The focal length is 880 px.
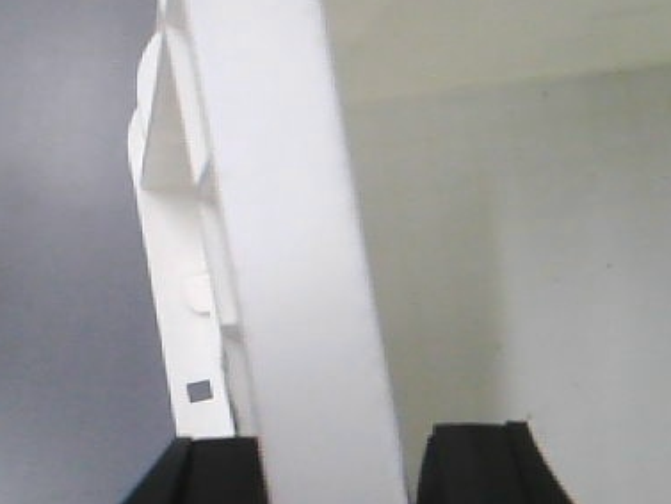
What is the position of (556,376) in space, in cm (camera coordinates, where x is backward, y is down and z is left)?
(-32.9, 4.7, -8.3)

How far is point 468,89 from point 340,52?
84mm

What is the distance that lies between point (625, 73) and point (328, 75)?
284 millimetres

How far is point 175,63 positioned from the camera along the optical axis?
0.114 meters

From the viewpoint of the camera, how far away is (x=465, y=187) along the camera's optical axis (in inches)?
13.07

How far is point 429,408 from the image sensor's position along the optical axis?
0.321 meters

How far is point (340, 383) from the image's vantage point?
9.0 cm

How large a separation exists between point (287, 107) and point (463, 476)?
0.043 meters

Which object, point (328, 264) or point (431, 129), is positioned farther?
point (431, 129)

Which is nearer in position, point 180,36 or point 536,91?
point 180,36

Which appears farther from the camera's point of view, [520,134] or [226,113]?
[520,134]

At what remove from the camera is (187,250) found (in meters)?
0.395

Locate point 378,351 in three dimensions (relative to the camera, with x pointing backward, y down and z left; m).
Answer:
(-0.090, 0.010, -0.004)

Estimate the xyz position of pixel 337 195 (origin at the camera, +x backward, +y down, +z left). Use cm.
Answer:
(-9.3, -0.6, 0.0)

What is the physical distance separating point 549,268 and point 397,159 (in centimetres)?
7.1

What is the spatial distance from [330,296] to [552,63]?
25.6 centimetres

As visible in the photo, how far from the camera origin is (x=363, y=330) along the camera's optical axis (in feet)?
0.301

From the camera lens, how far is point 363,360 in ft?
0.298

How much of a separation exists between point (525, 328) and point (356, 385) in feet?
0.822

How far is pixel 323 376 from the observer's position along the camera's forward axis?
0.295ft

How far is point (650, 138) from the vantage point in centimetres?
34.8
